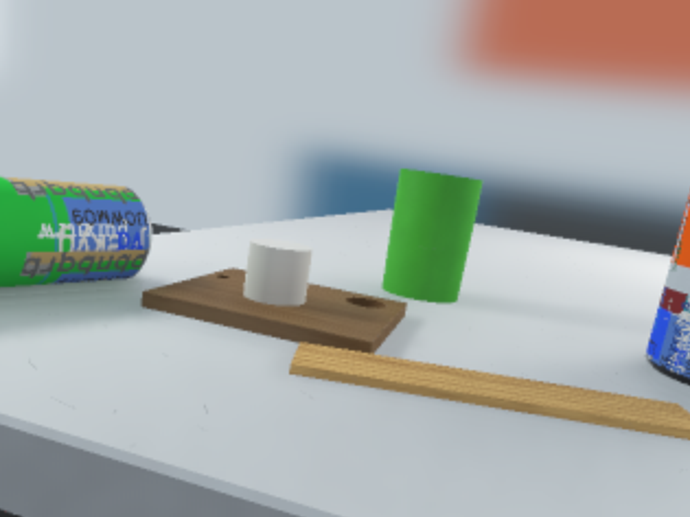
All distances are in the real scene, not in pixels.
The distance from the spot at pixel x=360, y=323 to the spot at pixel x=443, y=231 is 0.140 m.
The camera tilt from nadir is 82°.
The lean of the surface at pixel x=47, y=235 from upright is 7°.
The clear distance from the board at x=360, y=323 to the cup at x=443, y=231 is 0.057 m.
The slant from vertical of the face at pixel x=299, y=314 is 88°.
